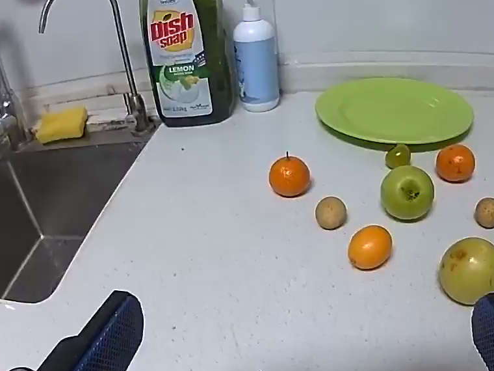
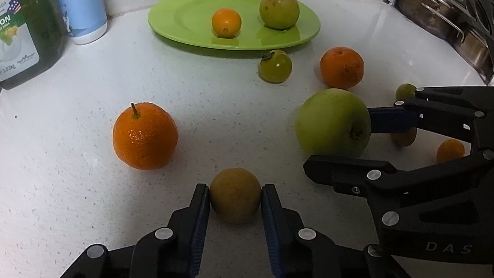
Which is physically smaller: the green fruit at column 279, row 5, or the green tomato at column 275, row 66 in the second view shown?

green tomato

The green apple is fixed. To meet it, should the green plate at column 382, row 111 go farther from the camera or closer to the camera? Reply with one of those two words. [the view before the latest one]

closer

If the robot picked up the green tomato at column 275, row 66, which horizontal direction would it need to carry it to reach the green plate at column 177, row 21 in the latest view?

left

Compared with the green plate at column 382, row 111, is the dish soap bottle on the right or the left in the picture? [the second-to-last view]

left

